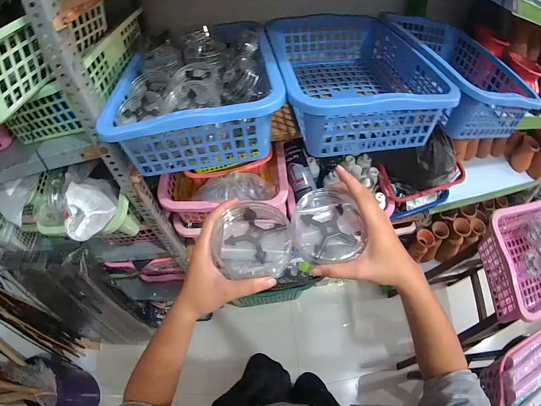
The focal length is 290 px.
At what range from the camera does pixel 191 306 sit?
0.308m

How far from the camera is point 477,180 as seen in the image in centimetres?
94.1

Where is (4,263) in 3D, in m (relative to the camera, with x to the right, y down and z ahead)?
(-1.030, 0.261, 0.748)

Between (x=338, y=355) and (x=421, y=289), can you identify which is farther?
(x=338, y=355)

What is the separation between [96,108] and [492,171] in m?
1.364

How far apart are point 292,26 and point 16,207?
0.860 m

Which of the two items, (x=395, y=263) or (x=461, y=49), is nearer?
(x=395, y=263)

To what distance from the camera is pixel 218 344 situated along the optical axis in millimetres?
1274

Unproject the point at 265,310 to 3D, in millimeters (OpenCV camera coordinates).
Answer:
(-22, 538, 1374)

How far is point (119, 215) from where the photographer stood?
58.7 centimetres

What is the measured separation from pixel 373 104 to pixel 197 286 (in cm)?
34.7

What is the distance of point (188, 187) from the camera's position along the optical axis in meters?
0.750

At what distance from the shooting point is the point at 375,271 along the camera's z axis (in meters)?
0.303

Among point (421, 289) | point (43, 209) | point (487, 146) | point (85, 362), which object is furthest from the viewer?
point (85, 362)

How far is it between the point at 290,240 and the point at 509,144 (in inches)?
48.58

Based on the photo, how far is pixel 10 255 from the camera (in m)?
0.747

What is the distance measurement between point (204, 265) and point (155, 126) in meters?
0.232

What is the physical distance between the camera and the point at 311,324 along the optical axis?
1325 millimetres

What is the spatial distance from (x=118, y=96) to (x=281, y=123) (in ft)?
1.080

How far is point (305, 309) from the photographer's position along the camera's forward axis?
1.370 meters

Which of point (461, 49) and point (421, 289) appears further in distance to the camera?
point (461, 49)

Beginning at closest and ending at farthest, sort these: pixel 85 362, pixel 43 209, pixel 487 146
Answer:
pixel 43 209, pixel 487 146, pixel 85 362

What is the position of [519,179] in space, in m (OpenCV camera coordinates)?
(1.126, -0.080, 0.937)
